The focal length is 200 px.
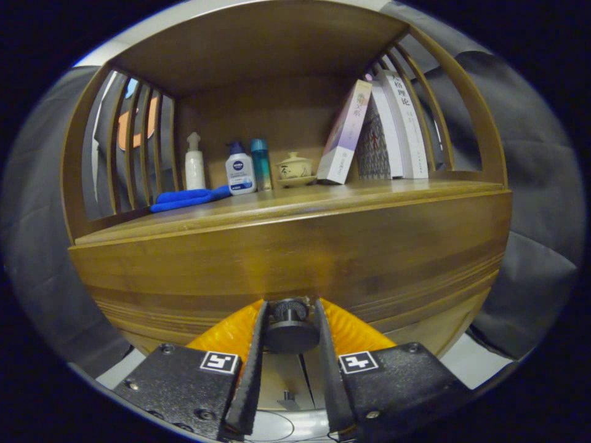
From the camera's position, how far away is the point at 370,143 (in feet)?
1.175

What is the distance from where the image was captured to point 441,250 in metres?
0.132

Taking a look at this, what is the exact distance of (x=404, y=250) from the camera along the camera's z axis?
130 mm

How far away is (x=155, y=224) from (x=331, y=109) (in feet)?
1.672

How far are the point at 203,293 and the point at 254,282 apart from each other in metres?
0.045

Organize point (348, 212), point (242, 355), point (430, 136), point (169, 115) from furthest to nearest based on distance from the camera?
1. point (169, 115)
2. point (430, 136)
3. point (348, 212)
4. point (242, 355)

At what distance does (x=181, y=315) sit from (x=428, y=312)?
0.785 ft

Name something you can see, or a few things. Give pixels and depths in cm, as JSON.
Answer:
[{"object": "wooden cabinet", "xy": [289, 246], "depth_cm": 12.5}, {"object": "white bottle", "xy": [195, 163], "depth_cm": 40.9}, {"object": "blue cloth", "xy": [188, 198], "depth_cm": 32.2}, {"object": "small lidded cup", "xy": [294, 167], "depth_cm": 38.4}, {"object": "dark round knob", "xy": [290, 323], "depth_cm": 9.8}, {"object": "slim teal bottle", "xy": [261, 163], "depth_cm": 43.6}]

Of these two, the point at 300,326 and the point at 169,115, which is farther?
the point at 169,115

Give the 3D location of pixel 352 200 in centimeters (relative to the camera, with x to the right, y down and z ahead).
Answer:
(3.8, -1.6, 12.9)

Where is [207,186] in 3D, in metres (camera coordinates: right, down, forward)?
(-0.226, -0.105, 0.466)

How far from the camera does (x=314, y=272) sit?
130 mm

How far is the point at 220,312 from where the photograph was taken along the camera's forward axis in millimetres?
136

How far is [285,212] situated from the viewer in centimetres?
12.8

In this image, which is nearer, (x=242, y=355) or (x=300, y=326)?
(x=242, y=355)

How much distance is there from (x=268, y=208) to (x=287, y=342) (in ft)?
0.325

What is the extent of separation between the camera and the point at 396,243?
129 mm

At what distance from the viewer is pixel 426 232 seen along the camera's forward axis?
5.02 inches
